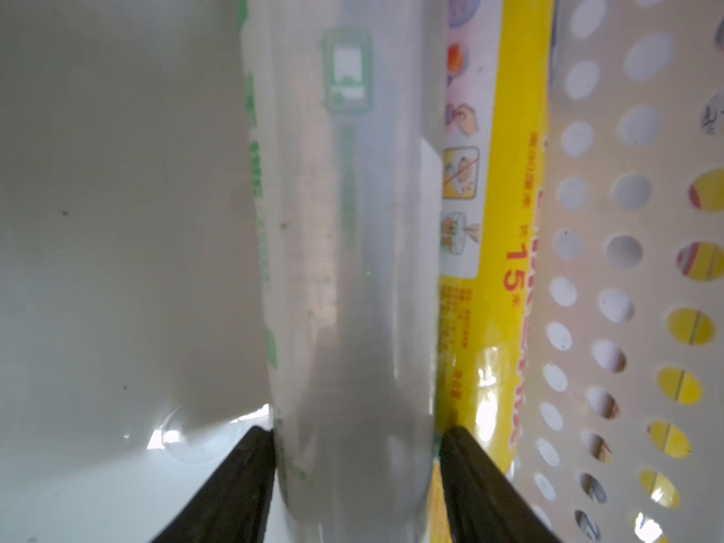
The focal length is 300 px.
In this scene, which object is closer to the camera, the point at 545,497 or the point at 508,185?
the point at 508,185

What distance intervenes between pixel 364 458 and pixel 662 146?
0.100 meters

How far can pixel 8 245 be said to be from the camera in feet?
0.249

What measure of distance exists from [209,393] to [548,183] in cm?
12.8

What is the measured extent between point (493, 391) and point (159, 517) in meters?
0.119

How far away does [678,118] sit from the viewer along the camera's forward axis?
0.230 ft

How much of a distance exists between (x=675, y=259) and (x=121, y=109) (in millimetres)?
146

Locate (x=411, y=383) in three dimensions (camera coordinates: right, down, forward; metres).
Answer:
(0.012, 0.025, 0.074)

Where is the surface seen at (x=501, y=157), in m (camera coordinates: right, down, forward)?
(0.035, -0.027, 0.076)

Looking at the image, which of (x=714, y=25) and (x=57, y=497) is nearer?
(x=714, y=25)

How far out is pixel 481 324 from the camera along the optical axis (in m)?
0.085

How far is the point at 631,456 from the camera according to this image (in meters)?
0.091

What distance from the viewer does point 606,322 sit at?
0.091 meters

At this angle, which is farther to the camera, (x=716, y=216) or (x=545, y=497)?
(x=545, y=497)

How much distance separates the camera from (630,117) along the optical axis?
0.077 metres

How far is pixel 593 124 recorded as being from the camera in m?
0.083

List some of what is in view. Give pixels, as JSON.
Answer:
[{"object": "silvery roll", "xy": [349, 235]}]

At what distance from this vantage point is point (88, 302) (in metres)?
0.084
